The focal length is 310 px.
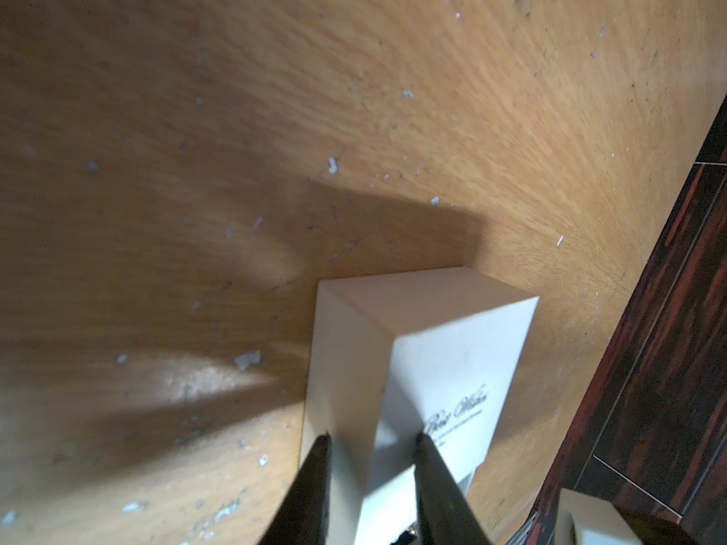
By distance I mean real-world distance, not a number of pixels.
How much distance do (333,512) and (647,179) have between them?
379mm

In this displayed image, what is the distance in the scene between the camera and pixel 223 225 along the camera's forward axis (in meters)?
0.072

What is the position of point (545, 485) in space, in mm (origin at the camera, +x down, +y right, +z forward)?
(351, 320, 538)

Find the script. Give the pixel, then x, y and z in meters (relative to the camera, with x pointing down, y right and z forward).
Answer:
(457,412), at (0.042, 0.031, 0.099)

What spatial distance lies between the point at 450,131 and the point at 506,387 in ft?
0.305

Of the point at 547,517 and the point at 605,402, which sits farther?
the point at 547,517

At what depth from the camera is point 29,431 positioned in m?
0.062

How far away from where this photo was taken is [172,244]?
0.066m

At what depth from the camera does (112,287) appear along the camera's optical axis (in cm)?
6.2

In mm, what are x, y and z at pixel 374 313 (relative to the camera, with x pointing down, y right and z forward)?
(10, 3, 78)

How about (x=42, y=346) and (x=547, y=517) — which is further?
(x=547, y=517)

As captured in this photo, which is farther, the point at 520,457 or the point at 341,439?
the point at 520,457

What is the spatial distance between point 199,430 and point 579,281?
29.9cm

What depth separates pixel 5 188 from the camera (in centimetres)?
4.9

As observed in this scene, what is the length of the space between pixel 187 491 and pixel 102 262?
0.227 ft

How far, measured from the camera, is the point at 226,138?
0.066 meters

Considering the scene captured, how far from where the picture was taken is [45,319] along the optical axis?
2.27 inches

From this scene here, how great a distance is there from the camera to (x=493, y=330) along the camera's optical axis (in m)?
0.098
